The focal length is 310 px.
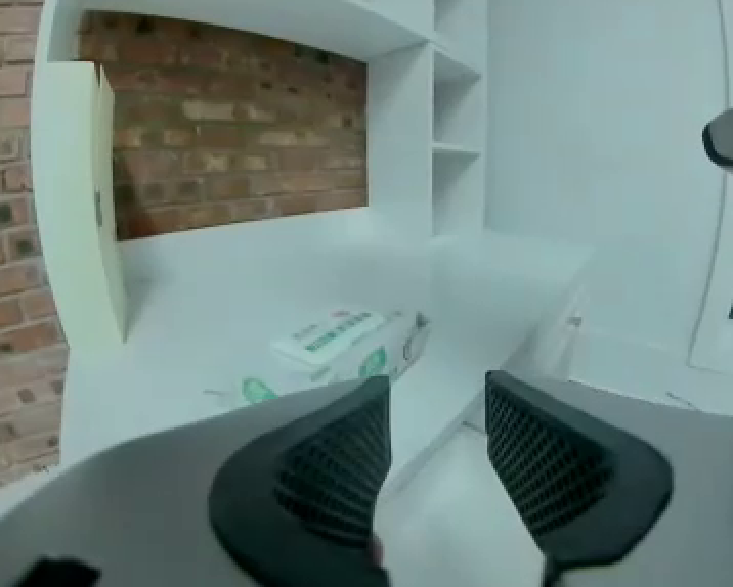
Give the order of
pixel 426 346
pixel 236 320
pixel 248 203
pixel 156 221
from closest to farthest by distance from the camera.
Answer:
pixel 426 346 < pixel 236 320 < pixel 156 221 < pixel 248 203

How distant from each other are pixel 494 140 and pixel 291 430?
1.23 m

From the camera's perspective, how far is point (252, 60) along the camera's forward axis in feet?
1.94

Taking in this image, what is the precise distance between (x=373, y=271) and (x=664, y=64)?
110.5 cm

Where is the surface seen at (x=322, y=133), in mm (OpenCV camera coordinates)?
(-133, -428, 777)

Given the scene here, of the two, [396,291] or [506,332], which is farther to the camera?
[396,291]

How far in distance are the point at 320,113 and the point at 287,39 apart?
8.34 inches

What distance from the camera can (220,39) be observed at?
1.734 feet

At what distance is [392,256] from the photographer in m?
0.68

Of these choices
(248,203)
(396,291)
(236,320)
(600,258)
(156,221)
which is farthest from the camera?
(600,258)

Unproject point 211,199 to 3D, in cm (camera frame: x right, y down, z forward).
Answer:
(-35.3, -19.8, 65.8)

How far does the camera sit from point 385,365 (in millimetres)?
266

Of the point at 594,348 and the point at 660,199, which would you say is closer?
the point at 660,199

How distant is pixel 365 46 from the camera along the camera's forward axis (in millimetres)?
610

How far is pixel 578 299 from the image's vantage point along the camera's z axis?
1.914 feet

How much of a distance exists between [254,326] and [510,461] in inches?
14.28

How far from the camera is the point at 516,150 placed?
972mm

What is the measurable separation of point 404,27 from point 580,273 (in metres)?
0.66

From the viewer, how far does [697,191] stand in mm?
583

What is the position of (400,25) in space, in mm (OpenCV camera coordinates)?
(47, -552, 493)

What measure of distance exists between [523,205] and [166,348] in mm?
1133

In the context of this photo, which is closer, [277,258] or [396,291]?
[396,291]

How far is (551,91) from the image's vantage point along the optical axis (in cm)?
80.1
